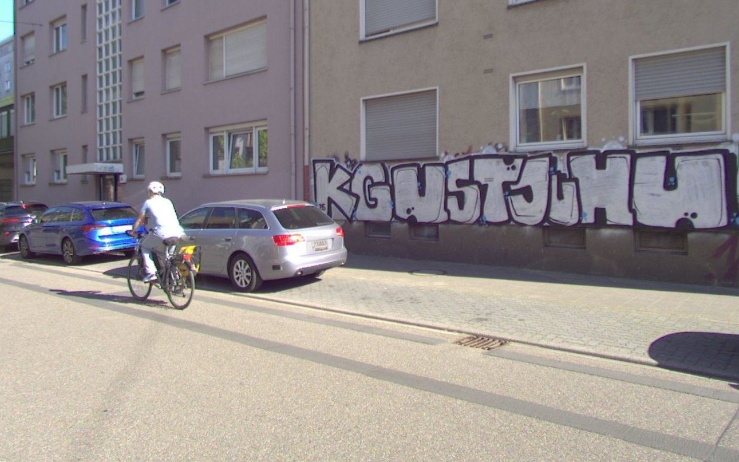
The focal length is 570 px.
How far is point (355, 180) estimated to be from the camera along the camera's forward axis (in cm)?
1338

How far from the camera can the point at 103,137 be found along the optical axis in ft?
69.4

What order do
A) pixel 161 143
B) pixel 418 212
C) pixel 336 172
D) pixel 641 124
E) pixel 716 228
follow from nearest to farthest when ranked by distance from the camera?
pixel 716 228 < pixel 641 124 < pixel 418 212 < pixel 336 172 < pixel 161 143

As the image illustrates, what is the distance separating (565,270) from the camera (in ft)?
34.5

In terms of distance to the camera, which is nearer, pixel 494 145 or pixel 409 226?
pixel 494 145

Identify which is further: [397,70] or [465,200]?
[397,70]

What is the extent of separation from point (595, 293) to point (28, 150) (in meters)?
26.0

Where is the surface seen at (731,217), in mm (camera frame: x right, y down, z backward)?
(5435, -216, -8920)

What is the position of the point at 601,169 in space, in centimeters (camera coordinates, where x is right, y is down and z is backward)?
(396, -103, -998)

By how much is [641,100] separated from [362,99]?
232 inches

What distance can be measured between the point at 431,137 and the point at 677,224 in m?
4.88

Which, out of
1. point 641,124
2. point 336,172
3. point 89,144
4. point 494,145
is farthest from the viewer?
point 89,144

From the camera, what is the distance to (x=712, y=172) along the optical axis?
9.00 metres

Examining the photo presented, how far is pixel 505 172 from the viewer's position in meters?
11.1

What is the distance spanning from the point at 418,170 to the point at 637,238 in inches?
174

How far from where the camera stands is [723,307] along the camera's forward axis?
756cm

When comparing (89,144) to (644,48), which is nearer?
(644,48)

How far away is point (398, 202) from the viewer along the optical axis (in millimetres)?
12637

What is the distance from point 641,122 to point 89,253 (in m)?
11.7

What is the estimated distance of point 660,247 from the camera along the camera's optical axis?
9.67 m

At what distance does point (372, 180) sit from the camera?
13185 millimetres

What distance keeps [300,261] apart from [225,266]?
135 centimetres

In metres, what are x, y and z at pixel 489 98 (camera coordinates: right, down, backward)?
(2.34, -2.53, -11.16)
